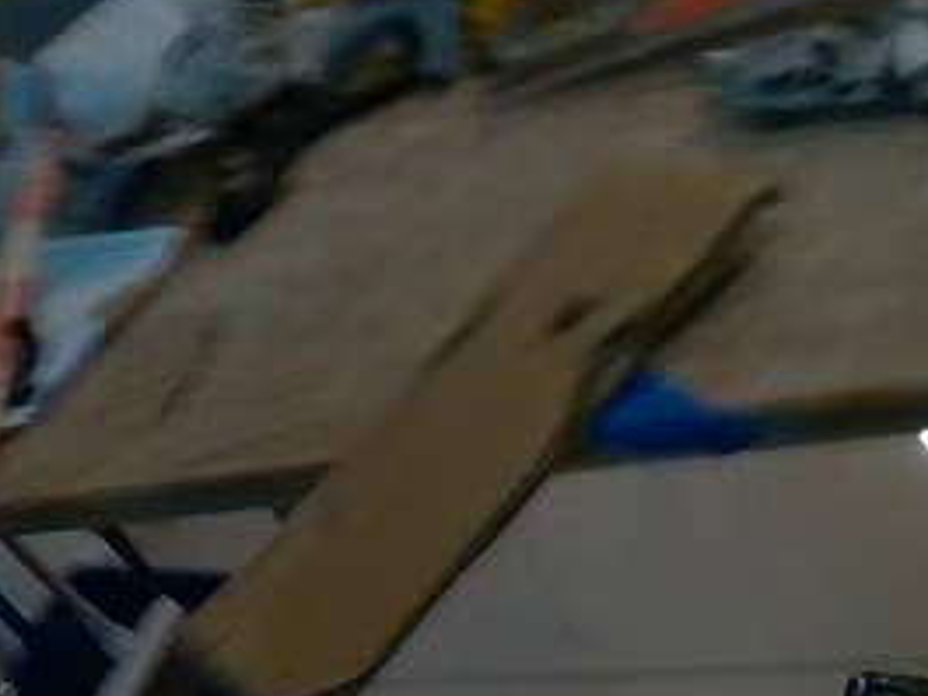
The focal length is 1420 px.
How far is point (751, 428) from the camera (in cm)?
26.3
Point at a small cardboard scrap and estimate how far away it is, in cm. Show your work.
Position in the image: (646, 243)
Opposite edges: (239, 692), (717, 162)
Size in the image = √((717 − 239)² + (692 − 162)²) = 714 px
True size ≈ 15.4 cm
Distance from the camera = focal length × true size ÷ size in the image = 1420 × 15.4 ÷ 714 = 30.6 cm
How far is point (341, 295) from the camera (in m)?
0.368
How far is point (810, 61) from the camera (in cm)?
32.3
